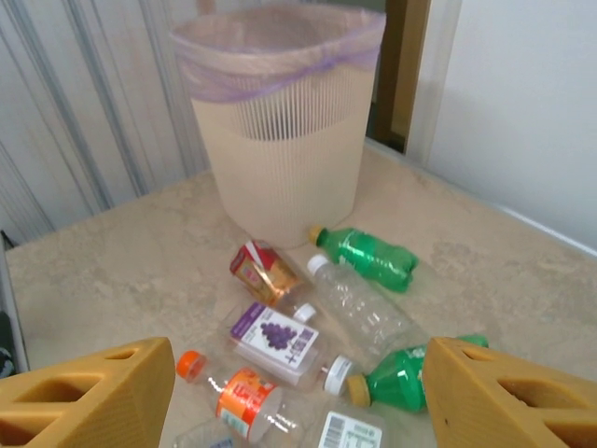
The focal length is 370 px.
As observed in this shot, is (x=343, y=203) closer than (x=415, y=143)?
Yes

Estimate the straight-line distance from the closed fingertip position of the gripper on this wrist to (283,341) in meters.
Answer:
0.340

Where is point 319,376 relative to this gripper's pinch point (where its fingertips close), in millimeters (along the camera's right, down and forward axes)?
(26, 142, 322)

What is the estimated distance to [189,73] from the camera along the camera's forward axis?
0.457 meters

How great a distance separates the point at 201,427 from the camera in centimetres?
35.6

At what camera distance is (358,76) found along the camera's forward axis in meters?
0.465

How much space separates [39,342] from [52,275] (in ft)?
0.409

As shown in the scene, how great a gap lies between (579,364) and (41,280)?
74.0cm

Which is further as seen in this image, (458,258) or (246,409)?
(458,258)

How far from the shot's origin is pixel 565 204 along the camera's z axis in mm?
637

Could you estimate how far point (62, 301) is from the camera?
0.530 m

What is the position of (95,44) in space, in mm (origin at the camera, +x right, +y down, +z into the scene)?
(-338, -298, 613)

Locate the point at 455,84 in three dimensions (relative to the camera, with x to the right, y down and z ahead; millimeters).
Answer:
(311, -268, 712)

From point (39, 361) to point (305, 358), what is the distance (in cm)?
33.7

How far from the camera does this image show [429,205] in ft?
2.167

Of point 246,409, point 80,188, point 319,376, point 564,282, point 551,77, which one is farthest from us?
point 80,188

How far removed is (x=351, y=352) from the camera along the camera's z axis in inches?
17.62

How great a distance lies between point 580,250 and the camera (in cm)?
56.1

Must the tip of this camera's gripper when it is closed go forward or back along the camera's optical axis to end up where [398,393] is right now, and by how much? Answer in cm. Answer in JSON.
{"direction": "forward", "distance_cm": 26.8}

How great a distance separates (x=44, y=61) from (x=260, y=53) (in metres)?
0.427

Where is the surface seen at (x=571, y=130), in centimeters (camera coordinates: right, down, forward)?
(44.1, -14.7, 58.3)

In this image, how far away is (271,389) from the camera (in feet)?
1.187

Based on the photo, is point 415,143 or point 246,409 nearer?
point 246,409

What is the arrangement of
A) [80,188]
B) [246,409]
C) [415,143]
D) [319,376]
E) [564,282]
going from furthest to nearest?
[415,143] > [80,188] > [564,282] > [319,376] > [246,409]

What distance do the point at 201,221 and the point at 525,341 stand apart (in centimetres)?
51.9

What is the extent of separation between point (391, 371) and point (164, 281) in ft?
1.142

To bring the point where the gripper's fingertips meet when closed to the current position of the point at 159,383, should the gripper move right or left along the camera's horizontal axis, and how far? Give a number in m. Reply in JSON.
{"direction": "left", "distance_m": 0.033}
